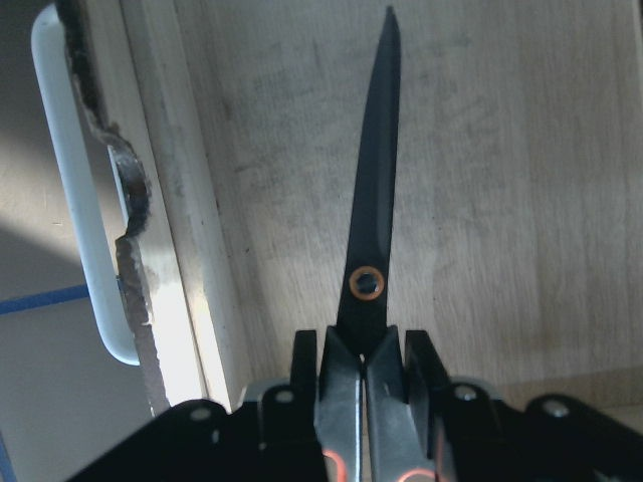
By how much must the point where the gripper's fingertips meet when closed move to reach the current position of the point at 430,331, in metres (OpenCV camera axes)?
(0.039, 0.008, 0.078)

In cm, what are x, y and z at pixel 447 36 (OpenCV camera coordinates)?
(5.4, -9.3, 21.5)

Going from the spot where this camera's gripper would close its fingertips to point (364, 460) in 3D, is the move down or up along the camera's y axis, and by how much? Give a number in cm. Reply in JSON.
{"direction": "down", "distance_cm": 2.9}

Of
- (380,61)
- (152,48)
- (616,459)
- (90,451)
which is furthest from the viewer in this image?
(90,451)

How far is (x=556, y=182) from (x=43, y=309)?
1.155 feet

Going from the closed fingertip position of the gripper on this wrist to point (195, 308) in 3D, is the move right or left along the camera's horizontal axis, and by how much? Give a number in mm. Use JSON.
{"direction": "left", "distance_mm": 71}

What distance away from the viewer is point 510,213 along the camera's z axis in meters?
0.22

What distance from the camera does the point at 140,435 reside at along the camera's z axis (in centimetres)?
9.7

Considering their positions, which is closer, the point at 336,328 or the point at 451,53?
the point at 336,328

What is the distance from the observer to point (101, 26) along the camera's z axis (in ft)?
0.58

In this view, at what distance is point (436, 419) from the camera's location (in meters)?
0.11

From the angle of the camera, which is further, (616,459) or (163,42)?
(163,42)

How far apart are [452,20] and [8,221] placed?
326mm

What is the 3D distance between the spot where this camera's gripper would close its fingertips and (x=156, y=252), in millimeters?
94

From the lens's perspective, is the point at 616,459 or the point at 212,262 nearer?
the point at 616,459

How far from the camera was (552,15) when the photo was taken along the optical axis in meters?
0.21

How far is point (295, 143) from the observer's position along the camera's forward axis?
0.23m

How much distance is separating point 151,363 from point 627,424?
0.22 metres

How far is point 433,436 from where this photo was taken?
0.12 metres

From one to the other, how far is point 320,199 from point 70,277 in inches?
8.77

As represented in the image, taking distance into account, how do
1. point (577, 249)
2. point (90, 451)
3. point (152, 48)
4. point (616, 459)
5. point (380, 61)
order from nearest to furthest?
1. point (616, 459)
2. point (380, 61)
3. point (152, 48)
4. point (577, 249)
5. point (90, 451)

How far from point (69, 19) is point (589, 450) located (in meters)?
0.20

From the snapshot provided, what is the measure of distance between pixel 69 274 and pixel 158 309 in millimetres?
201

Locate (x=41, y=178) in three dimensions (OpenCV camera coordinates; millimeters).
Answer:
(-207, -44, 335)

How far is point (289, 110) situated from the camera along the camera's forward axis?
0.750 ft

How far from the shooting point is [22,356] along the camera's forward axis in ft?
1.15

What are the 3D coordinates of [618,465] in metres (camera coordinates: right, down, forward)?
(0.053, 0.041, 0.085)
